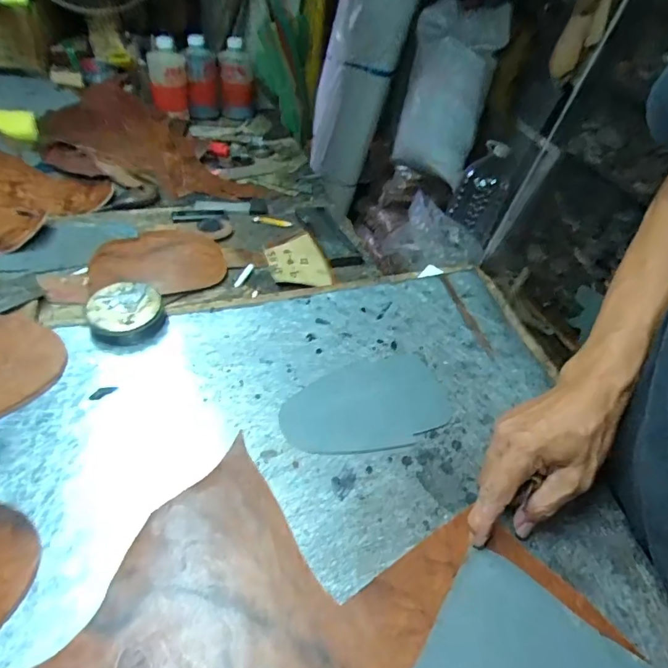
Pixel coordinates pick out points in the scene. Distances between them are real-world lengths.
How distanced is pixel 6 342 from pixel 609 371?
0.546m

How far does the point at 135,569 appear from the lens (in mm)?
337

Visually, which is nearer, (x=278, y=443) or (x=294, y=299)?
(x=278, y=443)

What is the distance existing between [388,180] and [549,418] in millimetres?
1775

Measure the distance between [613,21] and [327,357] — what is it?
1.459 metres

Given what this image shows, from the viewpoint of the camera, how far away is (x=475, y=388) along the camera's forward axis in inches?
19.05

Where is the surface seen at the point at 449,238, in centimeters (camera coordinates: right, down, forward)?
(43.1, -35.7, 176.8)

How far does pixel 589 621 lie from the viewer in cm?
34.1

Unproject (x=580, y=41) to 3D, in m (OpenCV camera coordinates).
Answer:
(0.766, -0.912, 1.469)

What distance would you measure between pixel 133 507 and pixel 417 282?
394 mm

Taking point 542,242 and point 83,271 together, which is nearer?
point 83,271

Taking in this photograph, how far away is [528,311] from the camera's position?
69.72 inches

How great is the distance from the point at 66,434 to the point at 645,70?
178.7 centimetres

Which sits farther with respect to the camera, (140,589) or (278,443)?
(278,443)

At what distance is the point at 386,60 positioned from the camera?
76.36 inches

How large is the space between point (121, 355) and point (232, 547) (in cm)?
24.2

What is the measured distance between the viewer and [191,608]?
0.322m

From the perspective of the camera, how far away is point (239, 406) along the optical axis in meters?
0.450

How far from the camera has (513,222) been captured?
1.786 m

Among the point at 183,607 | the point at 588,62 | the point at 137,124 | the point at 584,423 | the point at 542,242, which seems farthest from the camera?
the point at 542,242

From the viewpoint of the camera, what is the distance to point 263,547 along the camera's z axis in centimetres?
35.5

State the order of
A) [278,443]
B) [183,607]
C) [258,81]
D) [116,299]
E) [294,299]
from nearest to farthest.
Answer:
1. [183,607]
2. [278,443]
3. [116,299]
4. [294,299]
5. [258,81]

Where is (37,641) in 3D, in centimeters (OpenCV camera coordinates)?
(-18.9, 19.6, 30.1)
